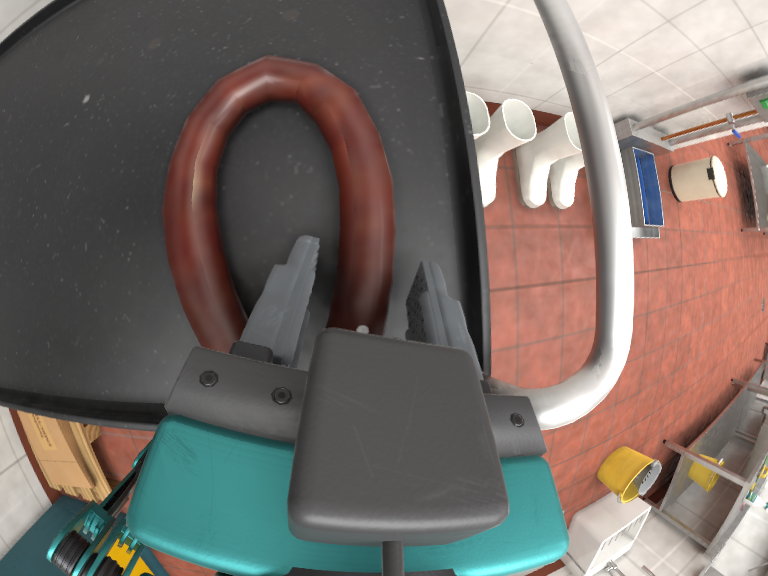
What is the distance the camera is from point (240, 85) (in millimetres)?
137

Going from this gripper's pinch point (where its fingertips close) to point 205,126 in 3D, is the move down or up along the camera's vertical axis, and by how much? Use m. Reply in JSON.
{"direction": "up", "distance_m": 0.081}

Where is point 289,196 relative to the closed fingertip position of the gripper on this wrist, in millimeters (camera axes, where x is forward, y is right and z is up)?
(19, -47, 47)

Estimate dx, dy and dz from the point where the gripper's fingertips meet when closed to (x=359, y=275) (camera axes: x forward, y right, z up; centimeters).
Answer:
(-0.7, -0.2, -0.2)

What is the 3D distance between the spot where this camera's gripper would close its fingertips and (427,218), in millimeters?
61

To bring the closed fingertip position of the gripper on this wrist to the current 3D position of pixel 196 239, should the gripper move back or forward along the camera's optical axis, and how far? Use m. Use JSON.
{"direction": "back", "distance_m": 0.021}

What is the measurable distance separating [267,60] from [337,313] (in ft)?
0.50

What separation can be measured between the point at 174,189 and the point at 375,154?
109 mm

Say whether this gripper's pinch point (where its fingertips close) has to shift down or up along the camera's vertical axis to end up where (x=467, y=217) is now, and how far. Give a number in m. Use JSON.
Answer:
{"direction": "up", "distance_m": 0.035}

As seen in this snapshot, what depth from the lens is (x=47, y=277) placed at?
0.474ft

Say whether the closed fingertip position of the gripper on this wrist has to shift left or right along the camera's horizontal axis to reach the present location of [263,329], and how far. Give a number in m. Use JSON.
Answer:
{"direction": "left", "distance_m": 0.028}

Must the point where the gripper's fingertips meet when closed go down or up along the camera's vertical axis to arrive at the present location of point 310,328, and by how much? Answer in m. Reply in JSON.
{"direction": "down", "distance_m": 0.033}

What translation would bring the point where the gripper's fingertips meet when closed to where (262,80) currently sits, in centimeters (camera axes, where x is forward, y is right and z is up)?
(-1.7, -6.0, 11.0)

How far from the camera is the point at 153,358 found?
16.7 centimetres

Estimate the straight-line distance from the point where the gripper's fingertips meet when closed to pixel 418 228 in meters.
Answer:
0.05

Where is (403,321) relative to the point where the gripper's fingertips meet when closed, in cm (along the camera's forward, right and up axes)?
(3.5, 2.2, -2.9)

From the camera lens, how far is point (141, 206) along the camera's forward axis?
0.16 m

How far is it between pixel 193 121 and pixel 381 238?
126 millimetres

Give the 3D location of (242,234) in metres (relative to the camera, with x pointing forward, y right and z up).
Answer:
(0.173, -0.086, 0.032)

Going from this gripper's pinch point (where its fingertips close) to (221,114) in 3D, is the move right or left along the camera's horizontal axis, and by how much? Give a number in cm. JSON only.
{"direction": "left", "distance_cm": 8.2}
